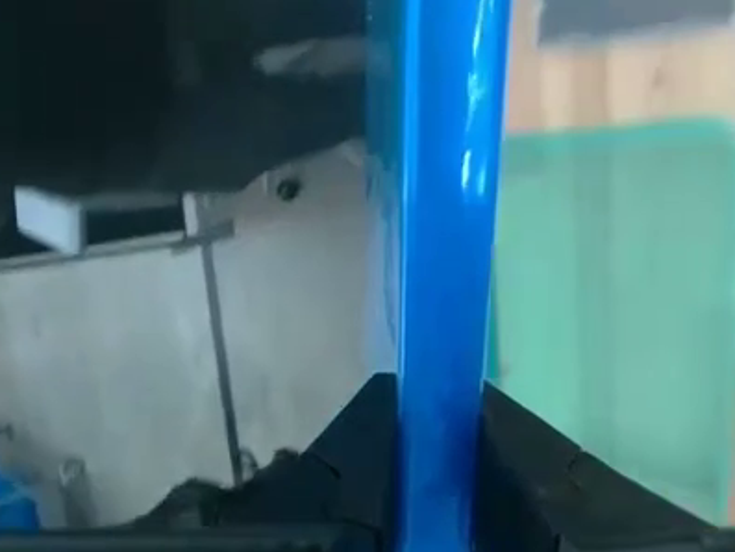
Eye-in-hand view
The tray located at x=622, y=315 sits 41.5 centimetres from the camera.
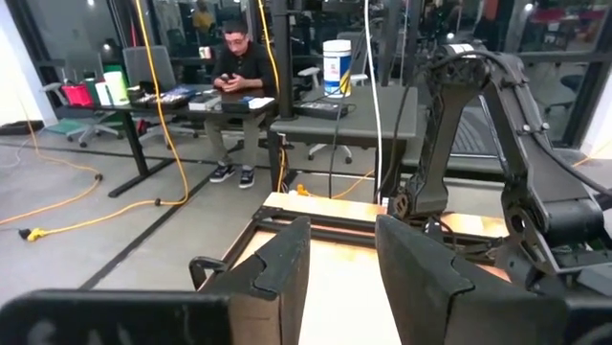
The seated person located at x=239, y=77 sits 244.5 centimetres from the camera.
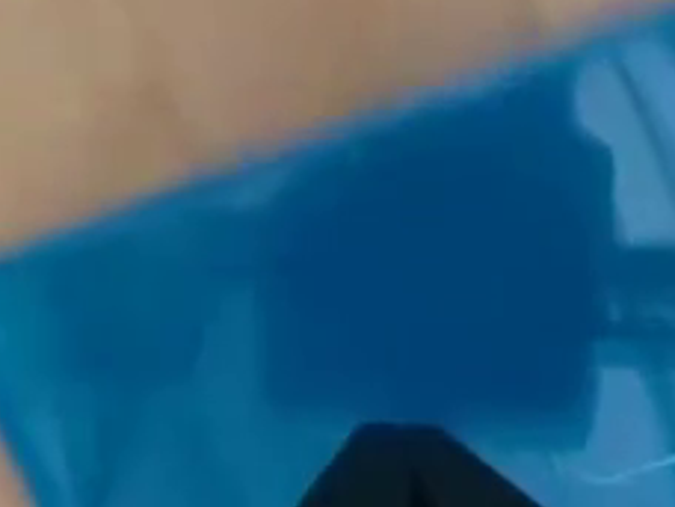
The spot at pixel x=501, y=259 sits 12.3 centimetres from the camera.
